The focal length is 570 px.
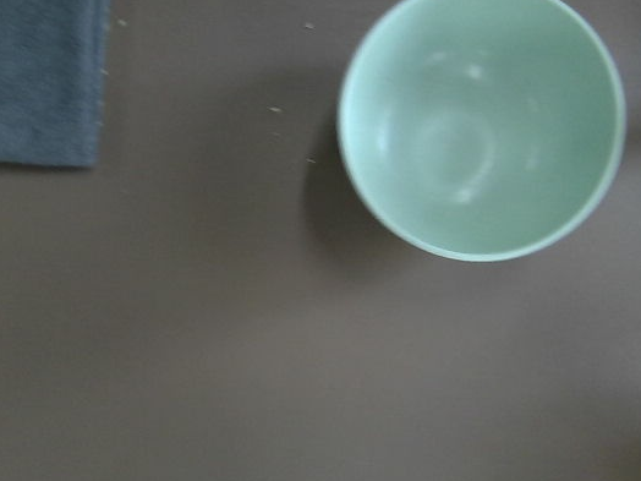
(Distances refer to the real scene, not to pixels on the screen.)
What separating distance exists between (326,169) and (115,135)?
0.381ft

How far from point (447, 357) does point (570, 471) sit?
94 mm

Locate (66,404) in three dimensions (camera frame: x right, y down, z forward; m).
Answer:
(-0.136, 0.088, 0.297)

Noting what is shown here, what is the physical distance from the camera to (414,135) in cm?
31.6

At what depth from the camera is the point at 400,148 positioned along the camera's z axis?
0.310 meters

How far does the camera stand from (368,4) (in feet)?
1.058

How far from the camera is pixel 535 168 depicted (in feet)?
1.039

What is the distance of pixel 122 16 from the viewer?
311 mm

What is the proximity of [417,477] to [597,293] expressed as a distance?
145 millimetres

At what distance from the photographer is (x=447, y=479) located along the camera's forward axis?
310mm

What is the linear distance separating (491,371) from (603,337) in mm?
67

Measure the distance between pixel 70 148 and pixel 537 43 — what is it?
24.7 centimetres

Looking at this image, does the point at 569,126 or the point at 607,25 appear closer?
the point at 569,126

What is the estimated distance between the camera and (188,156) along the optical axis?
310 millimetres

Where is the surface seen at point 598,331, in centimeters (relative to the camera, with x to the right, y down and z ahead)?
(15.7, 5.1, 32.1)

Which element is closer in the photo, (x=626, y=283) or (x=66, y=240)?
(x=66, y=240)

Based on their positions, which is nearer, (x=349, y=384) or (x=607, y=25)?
(x=349, y=384)

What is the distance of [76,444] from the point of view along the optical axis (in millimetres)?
296

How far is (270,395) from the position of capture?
306mm

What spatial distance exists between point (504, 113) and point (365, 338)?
0.481 feet

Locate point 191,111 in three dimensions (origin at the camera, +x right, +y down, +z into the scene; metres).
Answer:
(-0.071, -0.070, 0.311)
